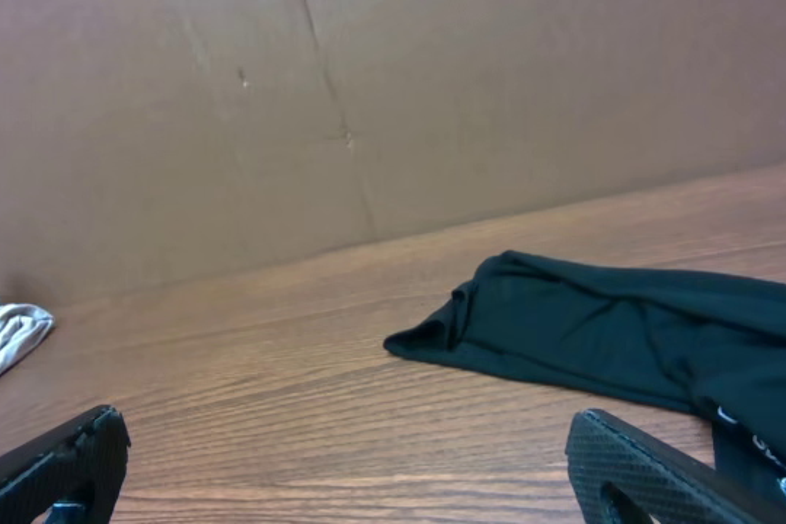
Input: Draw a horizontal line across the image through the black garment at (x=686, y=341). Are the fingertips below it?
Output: Yes.
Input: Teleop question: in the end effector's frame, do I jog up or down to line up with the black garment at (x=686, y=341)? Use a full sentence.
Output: To aim directly at the black garment at (x=686, y=341), the end effector must shift, in its own frame, down.
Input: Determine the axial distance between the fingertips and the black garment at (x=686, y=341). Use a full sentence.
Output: The approach depth from the fingertips to the black garment at (x=686, y=341) is about 19 cm.
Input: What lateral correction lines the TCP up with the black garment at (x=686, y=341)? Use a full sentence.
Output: Centering the tool tip on the black garment at (x=686, y=341) calls for a sideways translation of 22 cm right.
